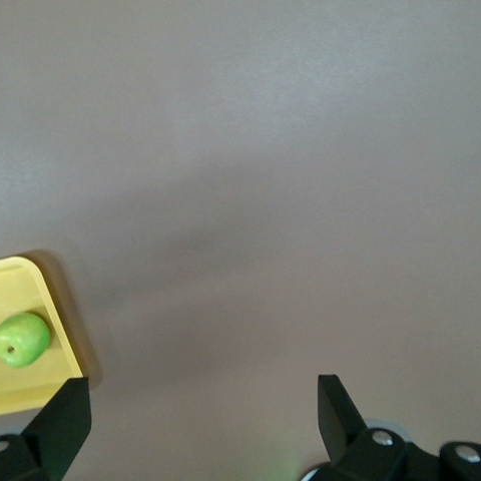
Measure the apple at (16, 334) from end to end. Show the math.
True size ≈ 7.5 cm
Opposite edges: (4, 321), (38, 356)
Size in pixels = √((38 − 4)² + (356 − 321)²) = 49 px
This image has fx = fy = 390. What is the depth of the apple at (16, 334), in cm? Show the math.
Depth = focal length × true size / size in pixels = 390 × 7.5 / 49 = 59.7 cm
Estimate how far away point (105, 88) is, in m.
0.53
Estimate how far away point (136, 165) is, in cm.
56.3
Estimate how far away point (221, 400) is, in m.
0.67
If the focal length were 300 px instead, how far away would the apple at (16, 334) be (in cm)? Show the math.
Depth = focal length × true size / size in pixels = 300 × 7.5 / 49 = 45.9 cm
